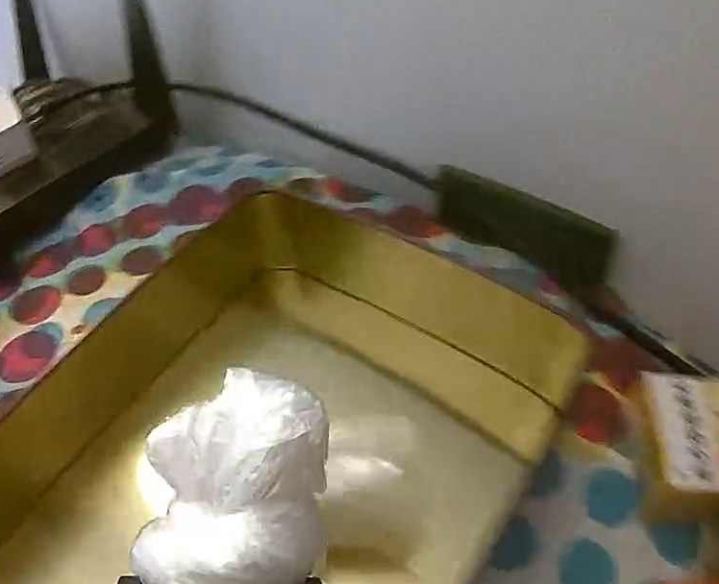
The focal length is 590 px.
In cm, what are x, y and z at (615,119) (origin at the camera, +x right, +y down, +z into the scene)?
(11.7, -8.2, 24.2)

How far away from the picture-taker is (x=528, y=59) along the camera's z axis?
249mm

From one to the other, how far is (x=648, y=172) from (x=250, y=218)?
181 millimetres

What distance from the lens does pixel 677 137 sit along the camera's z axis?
0.228 m

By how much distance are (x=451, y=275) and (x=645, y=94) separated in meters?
0.123

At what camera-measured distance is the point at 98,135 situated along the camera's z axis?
13.31 inches

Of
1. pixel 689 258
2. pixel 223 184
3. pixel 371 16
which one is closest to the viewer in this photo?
pixel 689 258

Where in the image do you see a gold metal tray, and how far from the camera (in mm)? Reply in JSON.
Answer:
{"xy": [67, 408], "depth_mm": 196}

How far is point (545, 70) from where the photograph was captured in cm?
24.8

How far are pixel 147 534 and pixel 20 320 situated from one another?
216mm

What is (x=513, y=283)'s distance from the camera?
0.938 feet

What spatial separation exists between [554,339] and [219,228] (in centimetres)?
13.6

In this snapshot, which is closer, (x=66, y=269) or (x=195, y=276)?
(x=195, y=276)

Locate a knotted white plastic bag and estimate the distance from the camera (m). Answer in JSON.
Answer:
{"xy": [231, 485], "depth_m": 0.108}

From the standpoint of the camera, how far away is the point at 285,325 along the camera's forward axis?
0.260m

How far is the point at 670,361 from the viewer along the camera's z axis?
257 millimetres

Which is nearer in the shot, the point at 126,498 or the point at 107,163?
the point at 126,498

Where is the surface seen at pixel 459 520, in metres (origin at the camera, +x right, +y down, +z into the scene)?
(0.038, 0.079, 0.199)

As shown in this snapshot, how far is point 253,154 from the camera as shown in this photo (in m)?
0.362
